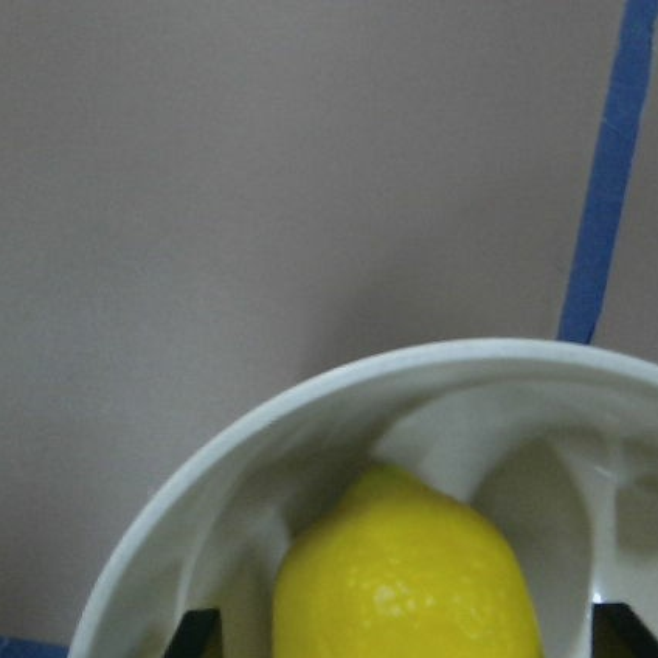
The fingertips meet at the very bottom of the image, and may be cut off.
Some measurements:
The left-right offset of the bowl at x=633, y=488 with respect to the end effector is 62 millimetres to the right.
Ignoring sideways offset, the bowl at x=633, y=488 is ahead of the fingertips along the tool axis by 30 millimetres.
For the jaws to point directly at the bowl at x=633, y=488, the camera frame direction is up.
